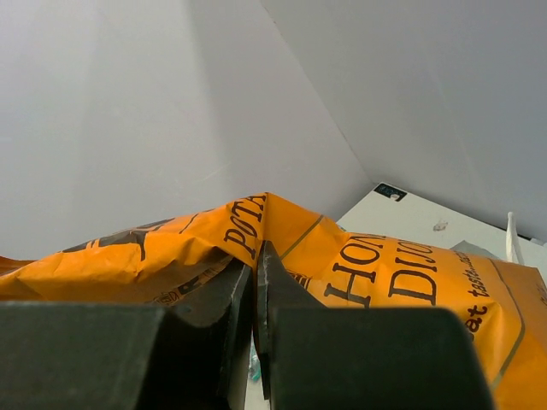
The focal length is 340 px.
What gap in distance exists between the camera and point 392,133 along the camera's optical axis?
0.732m

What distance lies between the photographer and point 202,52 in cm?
74.7

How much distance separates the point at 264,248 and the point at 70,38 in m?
0.756

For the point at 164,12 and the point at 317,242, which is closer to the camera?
the point at 317,242

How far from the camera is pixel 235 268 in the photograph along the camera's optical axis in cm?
10.7

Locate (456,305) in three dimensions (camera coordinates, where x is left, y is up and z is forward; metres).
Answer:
(-0.070, -0.037, 0.127)

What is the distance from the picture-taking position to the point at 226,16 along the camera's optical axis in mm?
740

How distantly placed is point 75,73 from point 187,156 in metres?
0.282

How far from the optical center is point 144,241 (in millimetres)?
118

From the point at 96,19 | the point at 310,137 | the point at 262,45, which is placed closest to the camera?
the point at 96,19

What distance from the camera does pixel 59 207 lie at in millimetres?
748

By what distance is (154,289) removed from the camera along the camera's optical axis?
11.6 cm

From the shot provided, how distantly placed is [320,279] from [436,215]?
0.702 m

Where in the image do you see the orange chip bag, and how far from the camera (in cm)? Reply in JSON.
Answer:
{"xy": [384, 273], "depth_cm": 14.2}

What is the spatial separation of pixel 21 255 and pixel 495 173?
981 mm

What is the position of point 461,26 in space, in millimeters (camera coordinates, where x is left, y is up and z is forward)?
(-237, 232, 419)

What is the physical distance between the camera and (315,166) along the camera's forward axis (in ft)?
3.049

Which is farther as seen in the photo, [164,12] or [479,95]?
[164,12]
